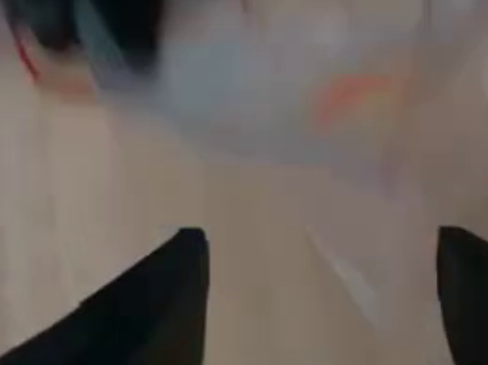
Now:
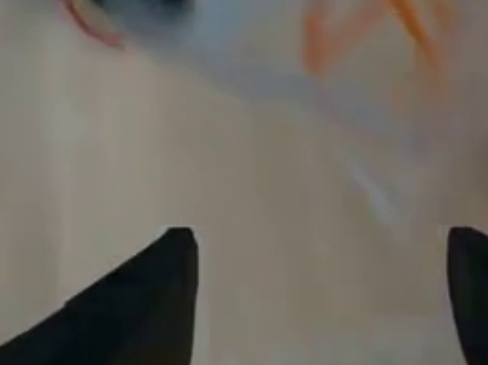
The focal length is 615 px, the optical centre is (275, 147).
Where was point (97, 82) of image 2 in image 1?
[50, 133]
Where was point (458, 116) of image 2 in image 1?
[415, 177]
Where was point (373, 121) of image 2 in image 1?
[334, 180]
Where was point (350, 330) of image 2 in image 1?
out of view
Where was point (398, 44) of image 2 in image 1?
[356, 107]
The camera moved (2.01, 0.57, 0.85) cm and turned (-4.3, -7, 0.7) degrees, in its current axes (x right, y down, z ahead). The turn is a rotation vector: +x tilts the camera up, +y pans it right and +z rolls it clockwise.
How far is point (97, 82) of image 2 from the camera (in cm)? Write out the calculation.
In image 1: (50, 133)
Lens distortion: small
Without the rotation = (50, 133) rotated by (4.3, 7, -0.7) degrees = (131, 90)
Disparity in x = 131 - 97 = 34 px
Pixels from centre = 131 - 275 = -144 px
Depth = (focal length × move right - pixels from centre × move ahead) / disparity = (615 × 2.01 - (-144) × 0.85) / 34 = (1236.15 - (-122.4)) / 34 = 1358.55 / 34 = 40.0 cm
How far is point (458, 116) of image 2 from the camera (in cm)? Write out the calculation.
In image 1: (415, 177)
Lens distortion: small
Without the rotation = (415, 177) rotated by (4.3, 7, -0.7) degrees = (497, 129)
Disparity in x = 497 - 458 = 39 px
Pixels from centre = 497 - 275 = 222 px
Depth = (focal length × move right - pixels from centre × move ahead) / disparity = (615 × 2.01 - 222 × 0.85) / 39 = (1236.15 - 188.7) / 39 = 1047.45 / 39 = 26.9 cm
